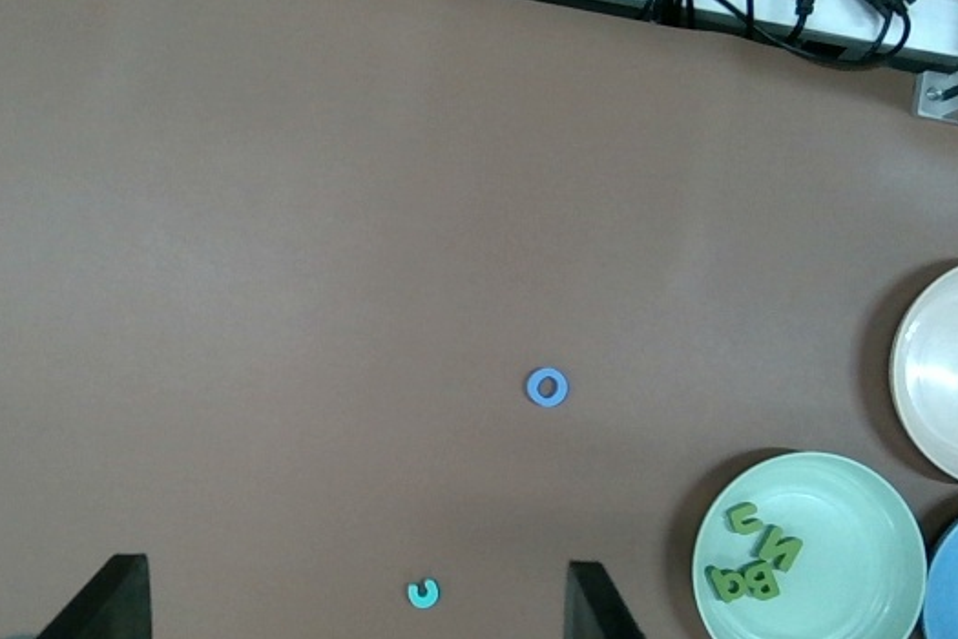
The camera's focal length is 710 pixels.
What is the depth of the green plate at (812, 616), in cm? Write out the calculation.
Real size ≈ 19.4 cm
Edge pixels: (692, 571), (924, 571)
Size in the image = 924 - 692 = 232 px
Distance from the camera = focal length × real size / size in the image = 710 × 19.4 / 232 = 59.4 cm
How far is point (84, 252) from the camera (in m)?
0.601
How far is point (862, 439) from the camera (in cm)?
61.3
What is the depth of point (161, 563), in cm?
59.4
